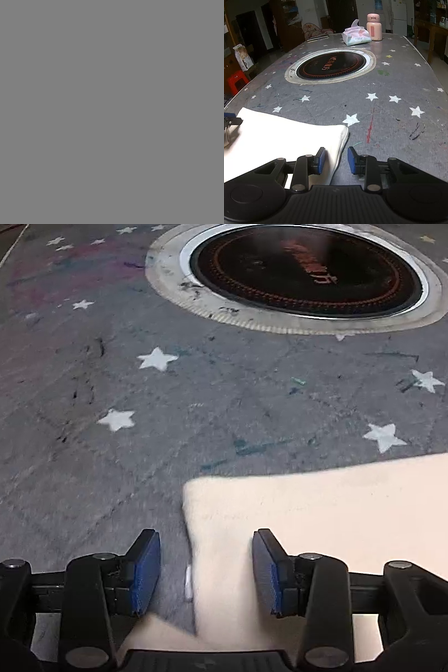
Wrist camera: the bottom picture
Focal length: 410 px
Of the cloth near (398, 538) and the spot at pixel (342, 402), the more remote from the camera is the spot at pixel (342, 402).
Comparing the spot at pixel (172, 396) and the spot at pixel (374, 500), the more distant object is the spot at pixel (172, 396).
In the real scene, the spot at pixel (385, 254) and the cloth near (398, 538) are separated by 36.2 centimetres, point to point.
